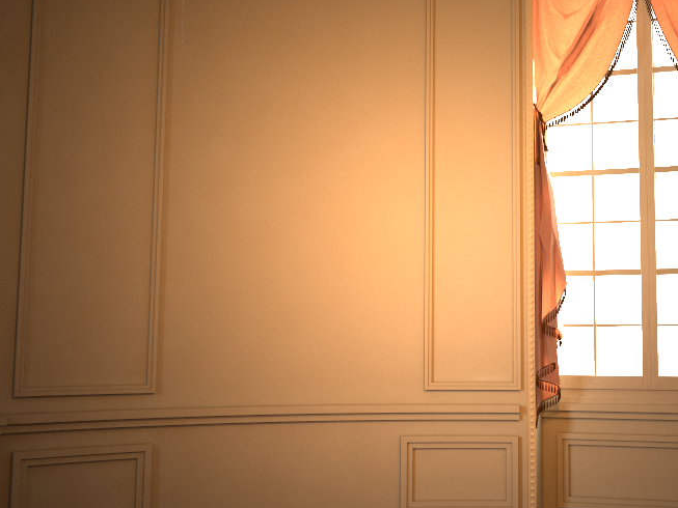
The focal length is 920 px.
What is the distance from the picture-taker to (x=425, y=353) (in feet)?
17.6

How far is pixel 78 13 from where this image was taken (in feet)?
16.4

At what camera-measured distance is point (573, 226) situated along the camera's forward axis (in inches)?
219

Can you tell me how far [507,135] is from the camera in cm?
548

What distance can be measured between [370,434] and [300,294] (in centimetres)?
90

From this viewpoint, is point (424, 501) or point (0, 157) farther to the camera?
point (424, 501)

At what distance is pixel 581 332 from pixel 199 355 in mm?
2253

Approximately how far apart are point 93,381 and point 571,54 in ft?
10.7

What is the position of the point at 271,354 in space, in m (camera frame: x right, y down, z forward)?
(-0.38, 0.57, 5.28)

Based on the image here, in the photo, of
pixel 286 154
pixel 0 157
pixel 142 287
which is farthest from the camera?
pixel 286 154

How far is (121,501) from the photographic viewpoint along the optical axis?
16.1 ft

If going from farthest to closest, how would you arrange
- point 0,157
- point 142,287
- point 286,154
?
1. point 286,154
2. point 142,287
3. point 0,157

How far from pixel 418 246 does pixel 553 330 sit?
0.94m

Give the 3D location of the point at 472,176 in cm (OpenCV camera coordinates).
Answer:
(80, -47, 548)

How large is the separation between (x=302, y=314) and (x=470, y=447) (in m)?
1.24

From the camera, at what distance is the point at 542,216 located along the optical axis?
529 centimetres

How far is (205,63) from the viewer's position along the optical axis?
17.4ft

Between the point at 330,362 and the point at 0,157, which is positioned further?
the point at 330,362

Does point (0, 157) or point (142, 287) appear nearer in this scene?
point (0, 157)

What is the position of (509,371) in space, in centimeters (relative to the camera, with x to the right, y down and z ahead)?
(100, 69, 534)

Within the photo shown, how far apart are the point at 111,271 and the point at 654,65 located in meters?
3.39

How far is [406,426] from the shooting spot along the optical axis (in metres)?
5.35

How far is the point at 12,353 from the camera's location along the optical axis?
469 centimetres
